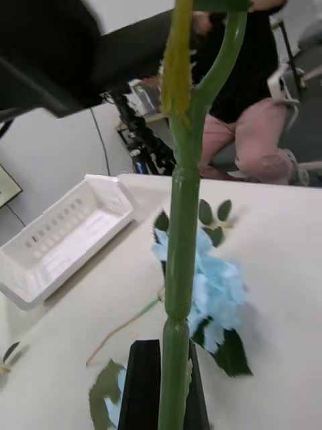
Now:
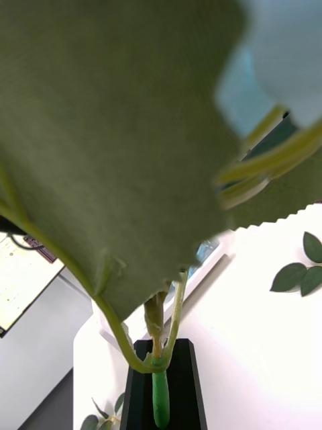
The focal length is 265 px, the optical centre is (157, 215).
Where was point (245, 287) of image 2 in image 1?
[146, 246]
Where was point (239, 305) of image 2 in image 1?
[138, 260]
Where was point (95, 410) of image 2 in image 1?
out of view
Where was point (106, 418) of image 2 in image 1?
out of view
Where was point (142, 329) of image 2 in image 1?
[44, 286]
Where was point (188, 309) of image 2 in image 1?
[93, 266]
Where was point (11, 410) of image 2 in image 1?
out of view
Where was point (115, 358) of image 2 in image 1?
[12, 315]
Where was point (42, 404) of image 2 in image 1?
out of view
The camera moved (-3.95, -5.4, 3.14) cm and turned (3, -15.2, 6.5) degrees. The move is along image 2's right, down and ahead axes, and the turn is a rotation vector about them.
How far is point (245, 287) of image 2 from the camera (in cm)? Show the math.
Match in image 1: (146, 246)
Lens distortion: small
With the camera's turn undone = (146, 246) rotated by (-3, 15.2, -6.5) degrees = (222, 258)
Disparity in y = 258 − 287 = -29 px
Pixels from centre = 258 − 215 = 43 px
Depth = (focal length × move down − pixels from centre × move ahead) / disparity = (265 × (-5.4) − 43 × 3.14) / (-29) = (-1431 − 135.02) / (-29) = -1566.02 / (-29) = 54.0 cm
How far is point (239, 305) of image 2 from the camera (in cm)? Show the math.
Match in image 1: (138, 260)
Lens distortion: small
With the camera's turn undone = (138, 260) rotated by (-3, 15.2, -6.5) degrees = (215, 273)
Disparity in y = 273 − 305 = -32 px
Pixels from centre = 273 − 215 = 58 px
Depth = (focal length × move down − pixels from centre × move ahead) / disparity = (265 × (-5.4) − 58 × 3.14) / (-32) = (-1431 − 182.12) / (-32) = -1613.12 / (-32) = 50.4 cm
